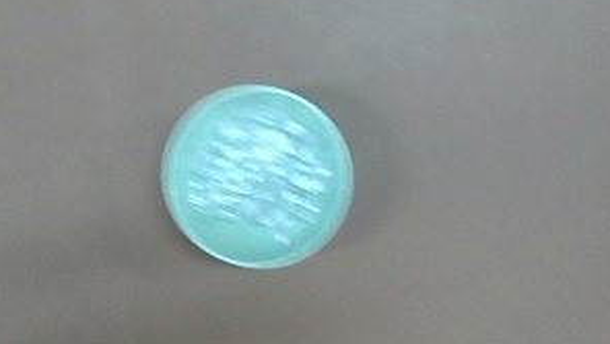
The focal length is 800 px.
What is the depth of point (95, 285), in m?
0.645
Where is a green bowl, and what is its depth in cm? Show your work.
Location: (254, 163)
Opposite edges: (161, 177), (351, 177)
Apparent size = 351 − 161 = 190 px
Actual size ≈ 14.0 cm
Depth = focal length × actual size ÷ apparent size = 800 × 14.0 ÷ 190 = 58.9 cm
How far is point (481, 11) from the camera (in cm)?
63.3
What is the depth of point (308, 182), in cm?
61.5
